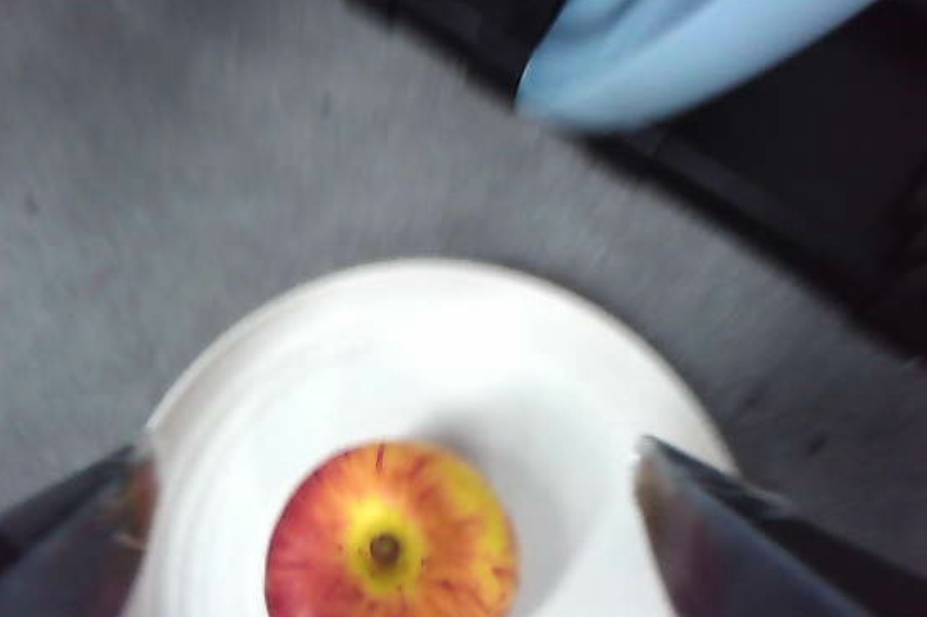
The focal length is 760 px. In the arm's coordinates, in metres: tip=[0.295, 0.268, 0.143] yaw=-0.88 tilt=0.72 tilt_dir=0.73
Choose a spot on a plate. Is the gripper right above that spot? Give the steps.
Plate: pixel (482, 359)
Where the gripper would land: (407, 499)
Offset right in the picture ≈ 0.025 m
Offset up in the picture ≈ 0.053 m
Picture right, in the arm's axes = (cos(yaw), sin(yaw)) = (cos(-0.88), sin(-0.88)) = (0.637, -0.771)
Picture up, in the arm's axes = (-sin(yaw), cos(yaw)) = (0.771, 0.637)
Move = offset right × picture right + offset up × picture up = 0.025 × (0.637, -0.771) + 0.053 × (0.771, 0.637) = (0.057, 0.014) m
Goal = tip + move = (0.295, 0.268) + (0.057, 0.014) = (0.352, 0.282) m
Length of the move = √(0.057² + 0.014²) = 0.059 m
Lined up (within 0.02 m)? 0.059 ≥ 0.02, so no
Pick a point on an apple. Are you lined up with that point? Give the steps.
Apple: pixel (393, 558)
Where the gripper would land: (407, 499)
Offset right in the picture ≈ -0.004 m
Offset up in the picture ≈ -0.014 m
Picture right, in the arm's axes = (cos(yaw), sin(yaw)) = (cos(-0.88), sin(-0.88)) = (0.637, -0.771)
Picture up, in the arm's axes = (-sin(yaw), cos(yaw)) = (0.771, 0.637)
Move = offset right × picture right + offset up × picture up = -0.004 × (0.637, -0.771) + (-0.014) × (0.771, 0.637) = (-0.013, -0.006) m
Goal = tip + move = (0.295, 0.268) + (-0.013, -0.006) = (0.282, 0.262) m
Length of the move = √((-0.013)² + (-0.006)²) = 0.014 m
Lined up (within 0.02 m)? 0.014 < 0.02, so yes
